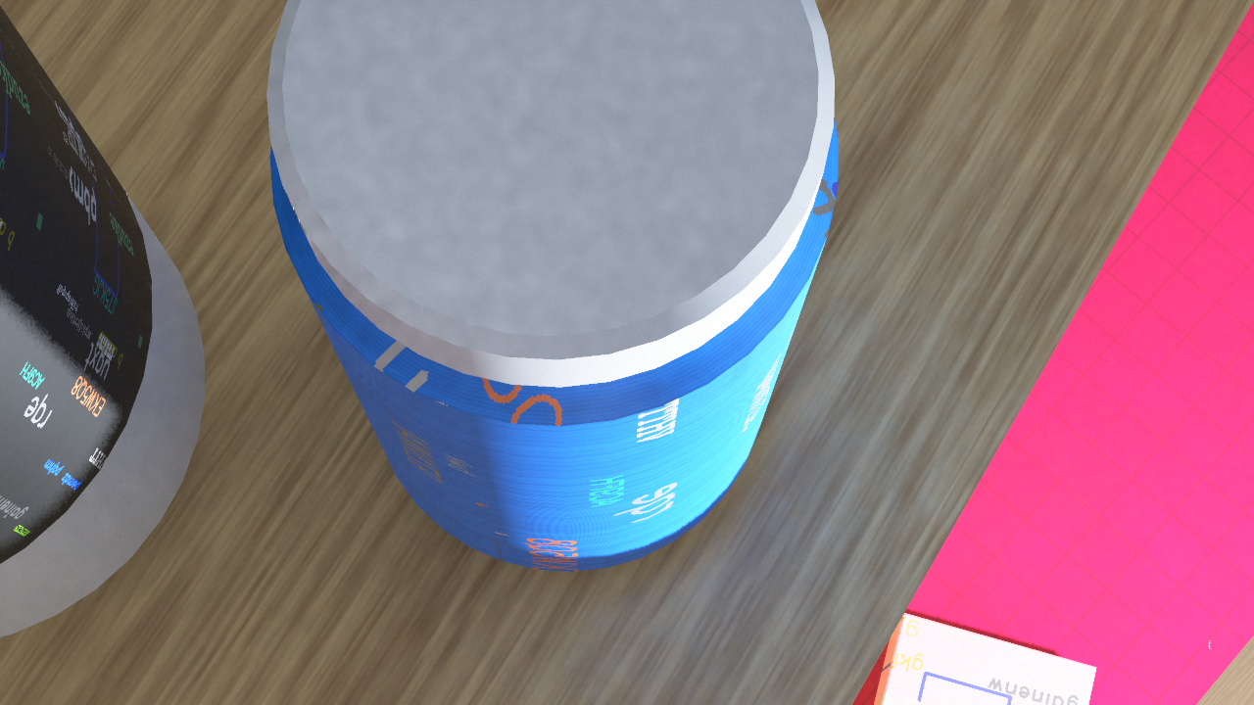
| estimated depth of the spot at pixel (958,677) | 32.7 in. |
| estimated depth of the jar seen at (556,247) | 7.6 in. |
| estimated depth of the spot at pixel (703,113) | 7.8 in. |
| estimated depth of the spot at pixel (423,327) | 7.6 in. |
| estimated depth of the spot at pixel (737,558) | 12.3 in. |
| estimated depth of the spot at pixel (511,207) | 7.7 in. |
| depth to the spot at pixel (751,487) | 12.5 in. |
